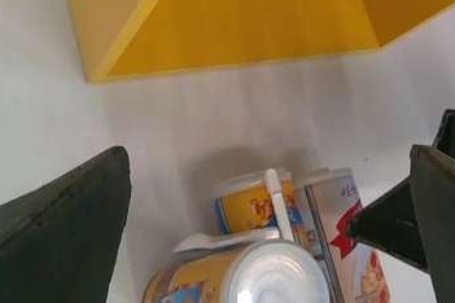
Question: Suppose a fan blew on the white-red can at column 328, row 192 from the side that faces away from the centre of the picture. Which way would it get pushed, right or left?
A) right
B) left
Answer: B

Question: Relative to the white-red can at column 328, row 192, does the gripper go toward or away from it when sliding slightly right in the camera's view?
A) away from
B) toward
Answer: B

